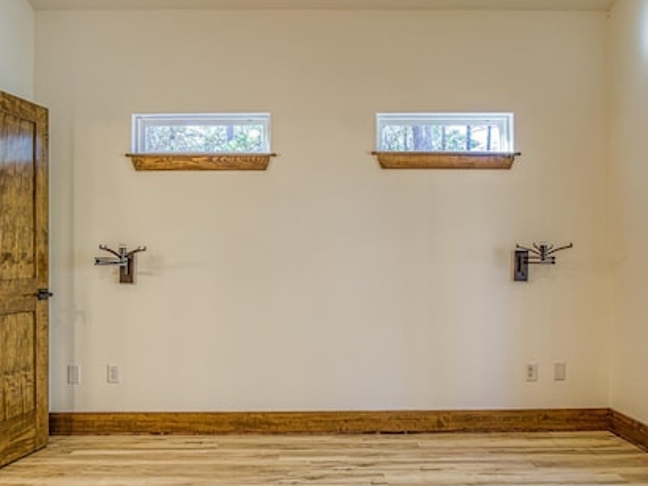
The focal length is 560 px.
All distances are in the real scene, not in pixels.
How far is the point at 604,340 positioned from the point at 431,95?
6.47 ft

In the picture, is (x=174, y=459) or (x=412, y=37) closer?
(x=174, y=459)

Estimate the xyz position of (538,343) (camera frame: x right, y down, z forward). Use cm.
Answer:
(140, 66, 368)

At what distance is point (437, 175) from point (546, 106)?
2.81 feet

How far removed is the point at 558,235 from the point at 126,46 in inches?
122

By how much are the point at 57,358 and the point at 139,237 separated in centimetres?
96

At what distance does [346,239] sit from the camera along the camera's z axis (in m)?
3.64

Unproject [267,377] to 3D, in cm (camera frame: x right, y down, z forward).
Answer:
(-37, 88, 361)

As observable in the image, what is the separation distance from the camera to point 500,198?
3.68 m

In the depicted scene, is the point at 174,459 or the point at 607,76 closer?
the point at 174,459

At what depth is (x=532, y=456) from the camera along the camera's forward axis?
3185 mm

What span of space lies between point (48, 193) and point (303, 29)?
6.36 ft

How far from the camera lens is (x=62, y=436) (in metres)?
3.54

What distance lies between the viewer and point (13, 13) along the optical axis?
340 cm

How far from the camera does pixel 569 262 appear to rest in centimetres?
370

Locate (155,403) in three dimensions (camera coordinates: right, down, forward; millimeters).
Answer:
(-1096, 1038, 3580)

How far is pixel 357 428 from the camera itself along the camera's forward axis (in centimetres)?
359

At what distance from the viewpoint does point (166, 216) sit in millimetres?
3609

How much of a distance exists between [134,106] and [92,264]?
3.50 ft

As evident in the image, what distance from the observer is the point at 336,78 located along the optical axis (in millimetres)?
3660
